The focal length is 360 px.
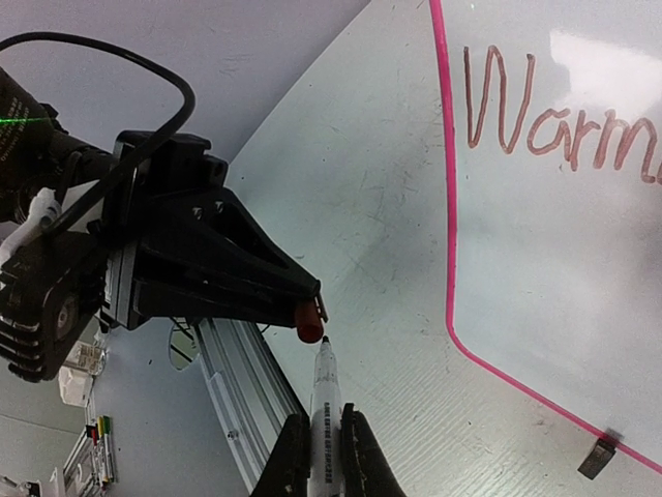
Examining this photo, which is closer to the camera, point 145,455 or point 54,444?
point 145,455

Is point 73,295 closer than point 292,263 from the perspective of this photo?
Yes

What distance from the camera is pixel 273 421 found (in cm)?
33.4

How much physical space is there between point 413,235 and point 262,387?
22.5 cm

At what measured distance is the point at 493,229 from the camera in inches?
6.79

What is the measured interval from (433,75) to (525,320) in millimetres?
341

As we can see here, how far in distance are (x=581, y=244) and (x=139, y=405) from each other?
0.64m

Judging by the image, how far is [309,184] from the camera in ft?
1.52

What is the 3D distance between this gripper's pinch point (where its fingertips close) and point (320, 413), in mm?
6

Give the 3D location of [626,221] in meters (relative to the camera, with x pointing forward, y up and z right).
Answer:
(0.109, 0.012, 0.123)

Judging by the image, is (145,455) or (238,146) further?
(238,146)

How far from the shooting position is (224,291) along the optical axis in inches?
6.21

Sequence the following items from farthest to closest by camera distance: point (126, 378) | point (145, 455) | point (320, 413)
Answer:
point (126, 378) → point (145, 455) → point (320, 413)

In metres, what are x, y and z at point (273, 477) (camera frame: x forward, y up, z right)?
(0.062, -0.045, -0.010)

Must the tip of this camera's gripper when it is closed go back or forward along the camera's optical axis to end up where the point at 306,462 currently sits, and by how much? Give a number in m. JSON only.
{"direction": "back", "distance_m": 0.017}

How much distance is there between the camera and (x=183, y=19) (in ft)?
1.60

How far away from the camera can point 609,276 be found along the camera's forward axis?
124 millimetres

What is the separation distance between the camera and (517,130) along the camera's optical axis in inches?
5.39

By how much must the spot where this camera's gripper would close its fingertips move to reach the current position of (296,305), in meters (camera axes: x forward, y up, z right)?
(0.066, 0.027, -0.014)

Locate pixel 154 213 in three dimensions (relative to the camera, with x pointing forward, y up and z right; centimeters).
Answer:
(14.1, 1.6, -7.2)

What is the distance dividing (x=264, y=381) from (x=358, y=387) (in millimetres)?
116

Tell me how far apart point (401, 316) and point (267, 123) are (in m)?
0.47

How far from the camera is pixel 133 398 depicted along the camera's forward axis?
544 millimetres

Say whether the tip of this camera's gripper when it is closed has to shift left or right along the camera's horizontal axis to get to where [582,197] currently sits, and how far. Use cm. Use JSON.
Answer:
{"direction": "right", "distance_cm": 10.8}

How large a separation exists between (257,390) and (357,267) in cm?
17.2

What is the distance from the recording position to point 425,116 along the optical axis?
1.240ft

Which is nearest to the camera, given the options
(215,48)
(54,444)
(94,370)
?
(215,48)
